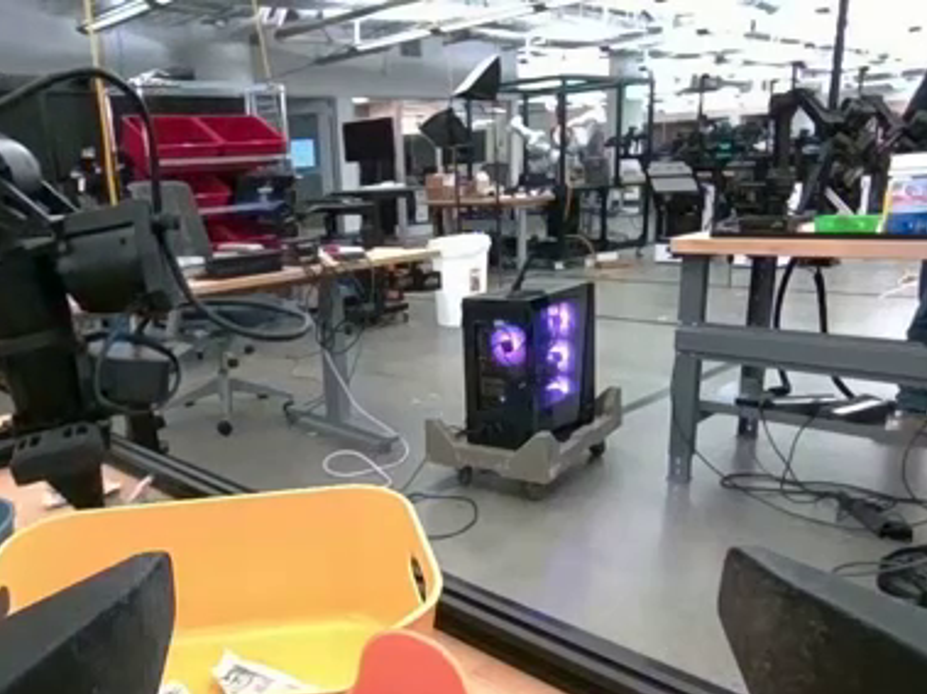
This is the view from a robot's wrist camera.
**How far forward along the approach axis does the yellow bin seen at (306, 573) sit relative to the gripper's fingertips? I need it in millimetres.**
294mm

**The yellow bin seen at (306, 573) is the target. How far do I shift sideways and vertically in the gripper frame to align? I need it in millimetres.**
left 45mm / down 170mm

